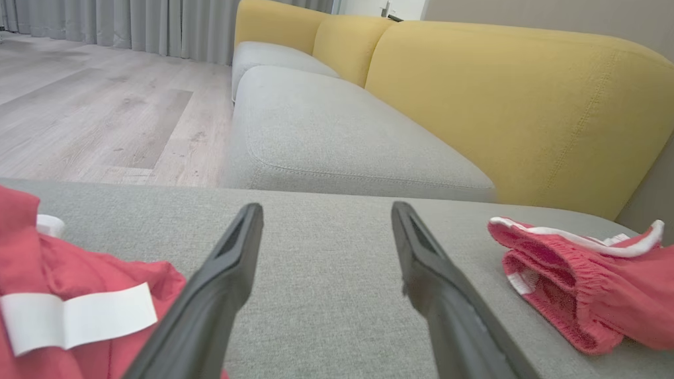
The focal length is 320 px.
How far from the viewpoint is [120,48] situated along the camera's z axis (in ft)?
9.345

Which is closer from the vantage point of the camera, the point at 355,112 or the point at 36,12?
the point at 355,112

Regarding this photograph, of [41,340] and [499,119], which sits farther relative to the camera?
[499,119]

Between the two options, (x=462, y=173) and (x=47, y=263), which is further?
(x=462, y=173)

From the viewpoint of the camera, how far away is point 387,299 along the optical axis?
24.5 centimetres

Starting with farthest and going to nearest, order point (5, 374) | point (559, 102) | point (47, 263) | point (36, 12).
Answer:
point (36, 12), point (559, 102), point (47, 263), point (5, 374)

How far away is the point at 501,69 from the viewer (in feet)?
2.675

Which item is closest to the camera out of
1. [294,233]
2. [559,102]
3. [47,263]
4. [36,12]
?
[47,263]

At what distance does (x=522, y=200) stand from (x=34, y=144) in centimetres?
150.4

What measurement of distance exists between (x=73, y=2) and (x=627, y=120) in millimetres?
3769

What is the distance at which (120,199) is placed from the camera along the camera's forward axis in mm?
290

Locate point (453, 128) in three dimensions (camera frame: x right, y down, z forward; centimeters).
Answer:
(33.9, -17.7, 95.0)

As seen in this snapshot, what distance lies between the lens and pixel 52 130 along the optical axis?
1.158 m

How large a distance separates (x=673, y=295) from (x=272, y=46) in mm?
2398

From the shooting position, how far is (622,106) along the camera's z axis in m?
0.621

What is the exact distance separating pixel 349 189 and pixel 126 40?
10.924 ft

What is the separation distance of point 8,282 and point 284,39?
2.704 metres

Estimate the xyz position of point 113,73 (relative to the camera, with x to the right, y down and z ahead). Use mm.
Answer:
(-1477, -766, 2039)

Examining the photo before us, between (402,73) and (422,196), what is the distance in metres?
0.796

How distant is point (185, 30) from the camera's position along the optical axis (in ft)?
9.745

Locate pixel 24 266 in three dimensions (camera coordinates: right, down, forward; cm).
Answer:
(-13.0, 3.2, 12.5)

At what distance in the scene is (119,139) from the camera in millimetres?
1222

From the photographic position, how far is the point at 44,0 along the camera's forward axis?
2.524 m
